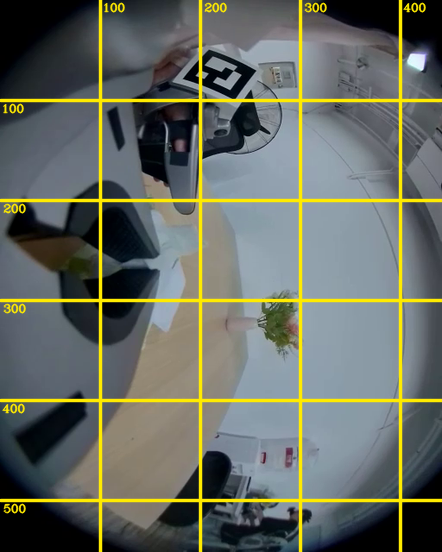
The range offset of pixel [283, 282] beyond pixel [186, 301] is 579 mm.
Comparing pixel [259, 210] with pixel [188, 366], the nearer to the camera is pixel [188, 366].
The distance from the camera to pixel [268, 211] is 992 mm.
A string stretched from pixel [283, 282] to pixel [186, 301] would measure 774 mm.
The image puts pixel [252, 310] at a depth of 894 mm.
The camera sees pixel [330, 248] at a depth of 783 mm.
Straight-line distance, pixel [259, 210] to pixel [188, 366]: 1137 mm.
